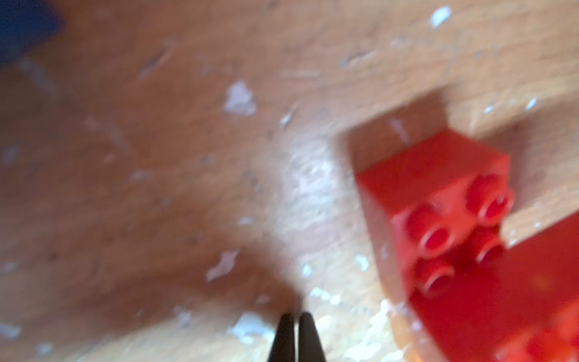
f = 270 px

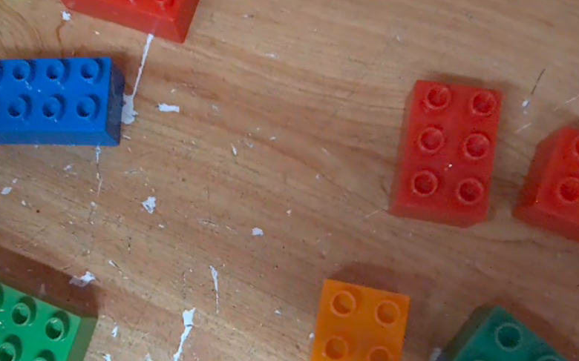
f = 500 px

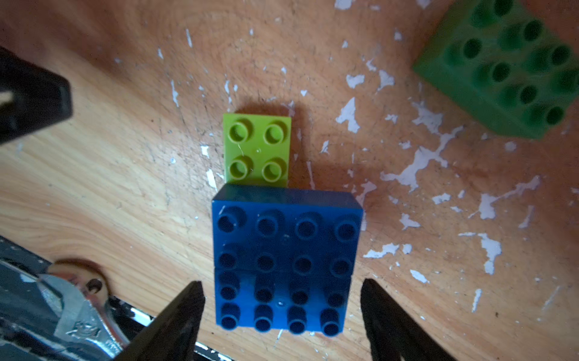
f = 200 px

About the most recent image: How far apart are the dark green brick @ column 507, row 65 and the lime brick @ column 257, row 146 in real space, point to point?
112 millimeters
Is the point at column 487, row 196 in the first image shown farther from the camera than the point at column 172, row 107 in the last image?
No
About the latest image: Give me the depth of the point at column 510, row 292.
139 millimeters
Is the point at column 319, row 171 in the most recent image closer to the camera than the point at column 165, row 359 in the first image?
No
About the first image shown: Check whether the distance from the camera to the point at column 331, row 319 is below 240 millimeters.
Yes
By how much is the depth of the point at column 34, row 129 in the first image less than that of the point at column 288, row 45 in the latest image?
53 millimeters
